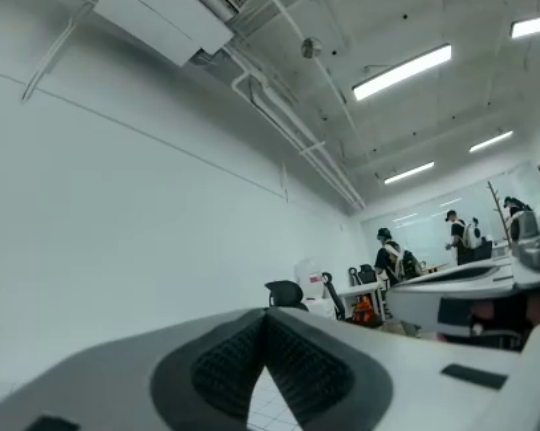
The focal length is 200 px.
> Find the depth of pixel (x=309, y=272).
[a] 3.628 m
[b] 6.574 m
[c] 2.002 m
[c]
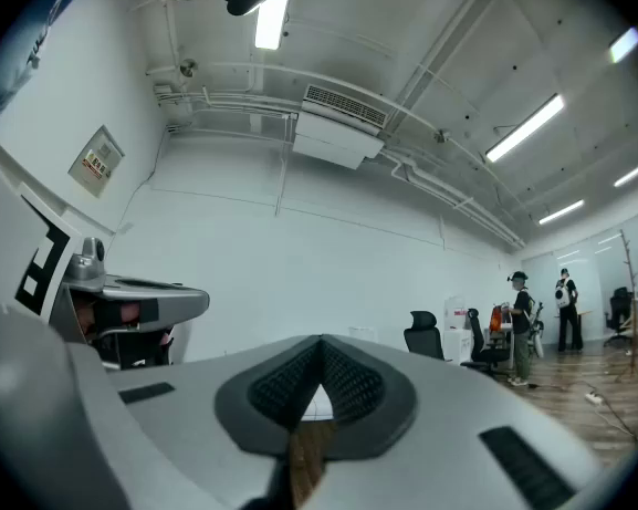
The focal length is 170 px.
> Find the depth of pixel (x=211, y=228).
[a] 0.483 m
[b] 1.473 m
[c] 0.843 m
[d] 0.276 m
[b]
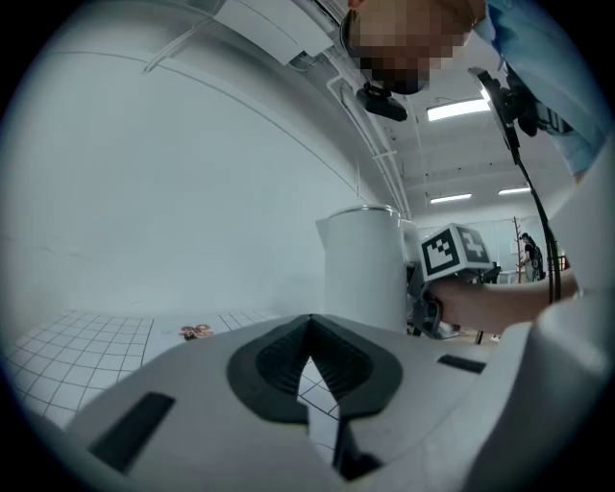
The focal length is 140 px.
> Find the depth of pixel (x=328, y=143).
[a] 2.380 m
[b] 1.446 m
[b]
